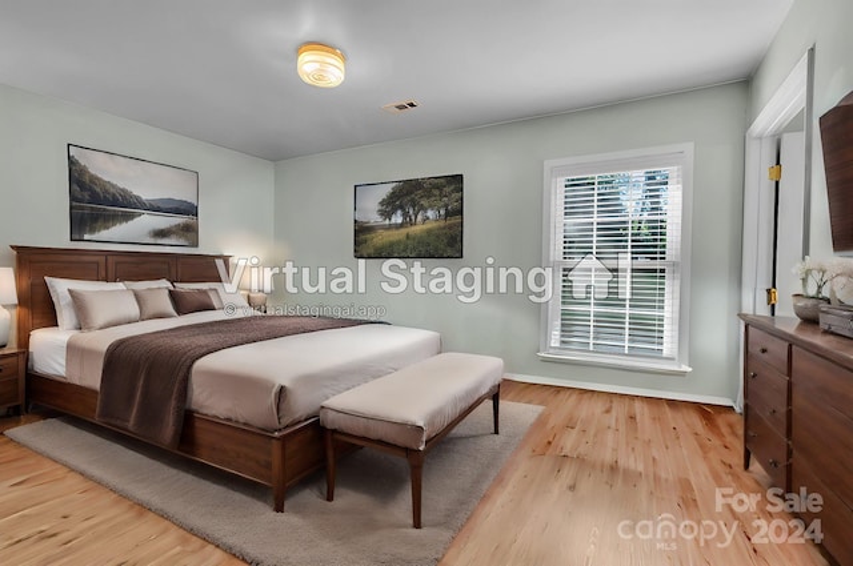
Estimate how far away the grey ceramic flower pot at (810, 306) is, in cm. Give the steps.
Edge pixels: (791, 302), (829, 302)
Actual size ≈ 17.4 cm
Size in pixels = 829 - 791 = 38 px
Focal length ≈ 400 px
Depth = focal length · actual size / size in pixels = 400 · 17.4 / 38 = 183.2 cm
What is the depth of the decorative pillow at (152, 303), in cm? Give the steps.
Edge pixels: (132, 290), (177, 315)
Actual size ≈ 44.8 cm
Size in pixels = √((177 - 132)² + (315 - 290)²) = 51 px
Depth = focal length · actual size / size in pixels = 400 · 44.8 / 51 = 351.4 cm
